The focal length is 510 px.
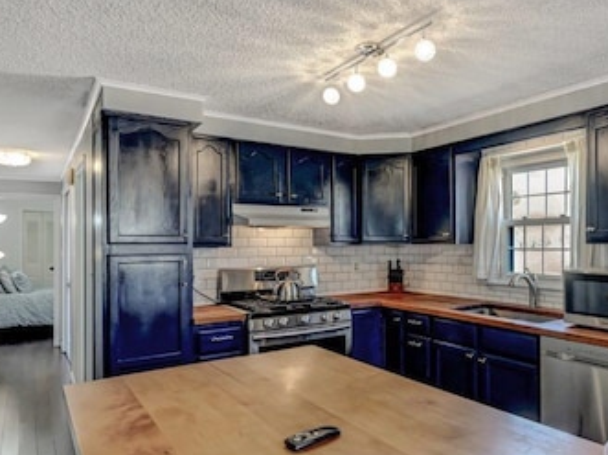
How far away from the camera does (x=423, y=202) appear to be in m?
4.39

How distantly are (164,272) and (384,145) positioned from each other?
219cm

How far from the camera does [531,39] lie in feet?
7.64

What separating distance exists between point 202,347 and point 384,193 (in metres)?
2.02

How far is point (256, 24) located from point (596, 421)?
2629 mm

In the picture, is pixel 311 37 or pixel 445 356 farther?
pixel 445 356

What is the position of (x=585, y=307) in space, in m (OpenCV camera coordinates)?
(1.67, 0.48, 2.74)

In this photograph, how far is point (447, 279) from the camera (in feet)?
14.7

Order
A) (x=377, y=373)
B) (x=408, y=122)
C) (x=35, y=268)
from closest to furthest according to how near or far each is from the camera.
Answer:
(x=377, y=373)
(x=408, y=122)
(x=35, y=268)

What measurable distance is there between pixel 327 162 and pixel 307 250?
2.73 ft

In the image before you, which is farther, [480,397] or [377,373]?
[480,397]

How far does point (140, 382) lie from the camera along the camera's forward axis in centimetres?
211

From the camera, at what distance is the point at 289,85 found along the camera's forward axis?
331 centimetres

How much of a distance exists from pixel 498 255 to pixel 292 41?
7.69ft

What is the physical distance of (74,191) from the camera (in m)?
5.51

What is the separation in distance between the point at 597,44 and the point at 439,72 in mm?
879

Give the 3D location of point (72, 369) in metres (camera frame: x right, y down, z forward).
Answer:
(-2.26, 1.46, 5.78)

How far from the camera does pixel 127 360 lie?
3.43 meters

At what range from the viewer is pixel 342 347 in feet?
13.2

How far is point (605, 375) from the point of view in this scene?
7.98 feet

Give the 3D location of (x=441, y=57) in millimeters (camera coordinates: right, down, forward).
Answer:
(749, -913, 2650)

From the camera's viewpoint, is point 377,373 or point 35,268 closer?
point 377,373

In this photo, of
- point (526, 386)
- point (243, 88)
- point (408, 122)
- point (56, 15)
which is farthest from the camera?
point (408, 122)
